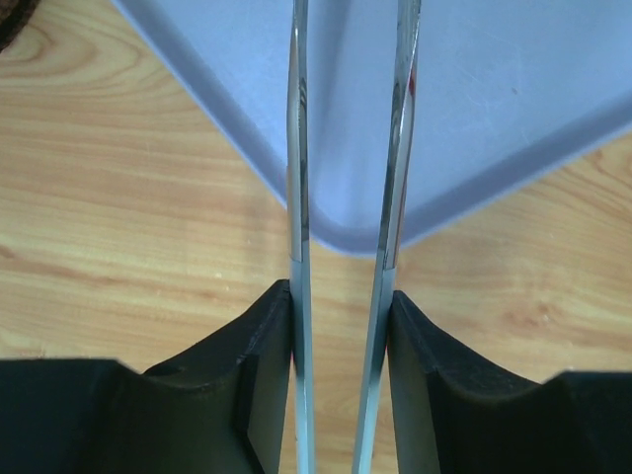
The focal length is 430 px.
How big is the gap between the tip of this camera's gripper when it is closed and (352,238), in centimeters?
6.3

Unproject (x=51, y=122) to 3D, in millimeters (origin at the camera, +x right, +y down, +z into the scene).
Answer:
(-118, -51, 198)

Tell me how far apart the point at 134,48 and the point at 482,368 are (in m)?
0.18

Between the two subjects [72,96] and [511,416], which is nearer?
[511,416]

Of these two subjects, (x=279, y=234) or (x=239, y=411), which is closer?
(x=239, y=411)

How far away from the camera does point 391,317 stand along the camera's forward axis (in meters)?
0.12

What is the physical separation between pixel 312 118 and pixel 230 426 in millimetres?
143

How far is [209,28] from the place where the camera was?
169mm

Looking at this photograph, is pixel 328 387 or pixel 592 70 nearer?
pixel 592 70

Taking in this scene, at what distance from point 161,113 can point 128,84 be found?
17 millimetres

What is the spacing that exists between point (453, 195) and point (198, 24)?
129mm

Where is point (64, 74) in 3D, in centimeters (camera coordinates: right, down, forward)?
(-10.6, -6.9, 18.6)

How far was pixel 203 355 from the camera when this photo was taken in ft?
0.28

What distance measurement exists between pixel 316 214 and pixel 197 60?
0.273 ft

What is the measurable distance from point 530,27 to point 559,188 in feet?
0.25

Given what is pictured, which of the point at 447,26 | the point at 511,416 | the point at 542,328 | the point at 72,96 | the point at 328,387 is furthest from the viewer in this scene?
the point at 328,387

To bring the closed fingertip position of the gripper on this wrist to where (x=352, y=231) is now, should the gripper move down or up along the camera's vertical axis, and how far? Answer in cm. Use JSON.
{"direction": "up", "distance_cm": 2.3}

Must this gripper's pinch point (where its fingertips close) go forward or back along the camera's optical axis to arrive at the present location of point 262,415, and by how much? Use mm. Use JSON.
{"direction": "back", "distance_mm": 59}

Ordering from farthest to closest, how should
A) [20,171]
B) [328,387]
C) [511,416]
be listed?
[328,387] > [20,171] > [511,416]

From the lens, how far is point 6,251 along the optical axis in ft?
0.79

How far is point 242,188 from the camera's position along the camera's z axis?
0.21 metres

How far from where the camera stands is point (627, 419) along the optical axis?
31 mm

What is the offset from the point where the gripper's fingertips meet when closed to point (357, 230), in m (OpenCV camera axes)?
(0.012, -0.023, 0.061)

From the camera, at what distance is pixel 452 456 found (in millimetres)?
59

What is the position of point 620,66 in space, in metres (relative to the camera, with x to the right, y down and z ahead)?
(0.121, -0.068, 0.161)

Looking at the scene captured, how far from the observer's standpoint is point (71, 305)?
25.9cm

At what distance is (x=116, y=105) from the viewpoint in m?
0.19
